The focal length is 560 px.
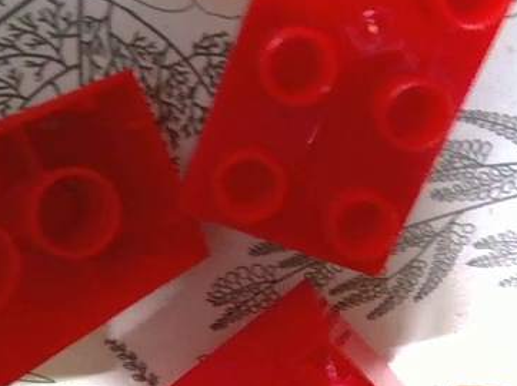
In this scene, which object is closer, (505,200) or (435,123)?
(435,123)

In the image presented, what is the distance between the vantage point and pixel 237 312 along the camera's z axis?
0.336 ft

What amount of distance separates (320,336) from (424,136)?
0.033 m

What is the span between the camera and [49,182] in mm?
75

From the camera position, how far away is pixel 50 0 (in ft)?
0.280

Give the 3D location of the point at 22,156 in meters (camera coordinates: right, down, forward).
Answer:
(-0.032, -0.005, 0.075)

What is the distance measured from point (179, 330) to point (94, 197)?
0.113ft

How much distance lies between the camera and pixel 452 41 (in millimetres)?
72

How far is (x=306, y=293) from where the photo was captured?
3.86 inches

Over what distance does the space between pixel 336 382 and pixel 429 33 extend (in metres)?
0.052

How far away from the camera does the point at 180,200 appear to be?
75 mm

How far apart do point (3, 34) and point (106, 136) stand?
0.080 ft

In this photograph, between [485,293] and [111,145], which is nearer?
[111,145]

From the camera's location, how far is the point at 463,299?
0.105 m

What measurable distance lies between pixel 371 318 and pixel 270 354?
25mm

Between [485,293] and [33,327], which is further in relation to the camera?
[485,293]

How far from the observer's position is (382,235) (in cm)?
7.8

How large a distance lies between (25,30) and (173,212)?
3.6 cm

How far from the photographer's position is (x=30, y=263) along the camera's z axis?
0.076 meters

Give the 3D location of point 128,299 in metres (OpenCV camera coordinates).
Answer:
(-0.019, 0.016, 0.082)

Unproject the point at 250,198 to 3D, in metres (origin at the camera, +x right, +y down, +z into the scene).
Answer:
(-0.001, 0.001, 0.076)
